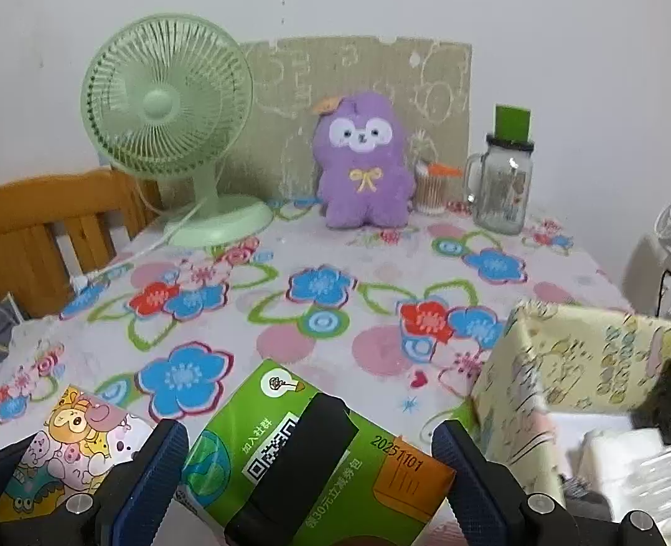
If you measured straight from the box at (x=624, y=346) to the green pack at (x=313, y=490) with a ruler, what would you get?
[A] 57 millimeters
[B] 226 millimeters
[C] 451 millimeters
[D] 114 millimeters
B
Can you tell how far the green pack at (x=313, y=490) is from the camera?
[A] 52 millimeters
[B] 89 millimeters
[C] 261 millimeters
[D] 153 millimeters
B
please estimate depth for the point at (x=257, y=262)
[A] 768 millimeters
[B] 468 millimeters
B
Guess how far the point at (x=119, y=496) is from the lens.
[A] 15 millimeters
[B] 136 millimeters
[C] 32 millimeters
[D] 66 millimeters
D
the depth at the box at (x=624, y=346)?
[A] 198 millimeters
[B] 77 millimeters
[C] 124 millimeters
A
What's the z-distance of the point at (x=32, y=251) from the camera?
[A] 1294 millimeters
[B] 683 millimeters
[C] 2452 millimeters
B
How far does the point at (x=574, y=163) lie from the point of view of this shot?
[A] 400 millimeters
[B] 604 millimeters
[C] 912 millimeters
B
